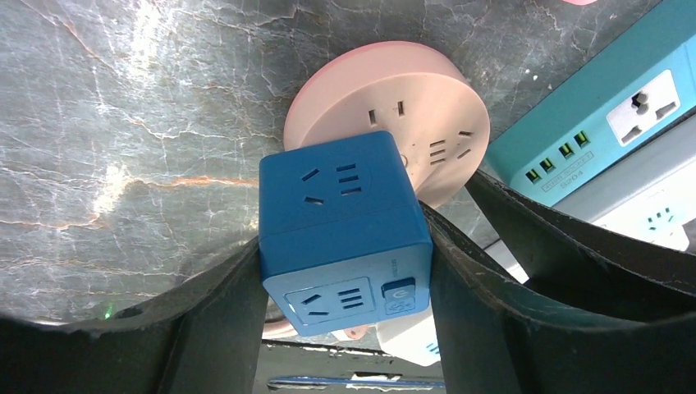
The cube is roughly 5.8 cm across.
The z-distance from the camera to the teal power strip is 19.0 cm.
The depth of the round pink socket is 15.1 cm.
